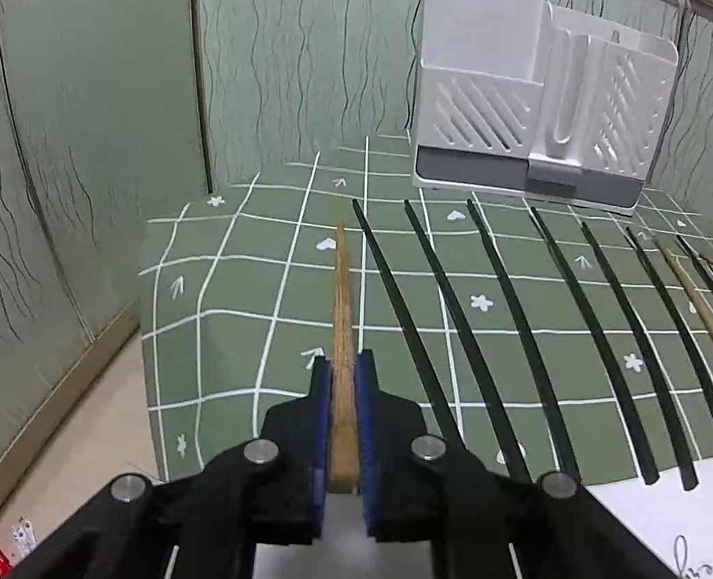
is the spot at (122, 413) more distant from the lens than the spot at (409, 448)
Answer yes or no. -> yes
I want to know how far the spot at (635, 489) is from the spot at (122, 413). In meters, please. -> around 0.76 m
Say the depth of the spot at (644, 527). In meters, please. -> around 0.14 m
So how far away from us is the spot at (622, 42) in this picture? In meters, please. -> around 0.32 m
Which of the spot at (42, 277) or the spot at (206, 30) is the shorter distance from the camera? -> the spot at (42, 277)
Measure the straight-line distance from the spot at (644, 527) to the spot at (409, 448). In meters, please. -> around 0.17 m
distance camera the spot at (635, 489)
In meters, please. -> around 0.16 m
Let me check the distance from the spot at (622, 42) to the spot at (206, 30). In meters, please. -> around 0.73 m
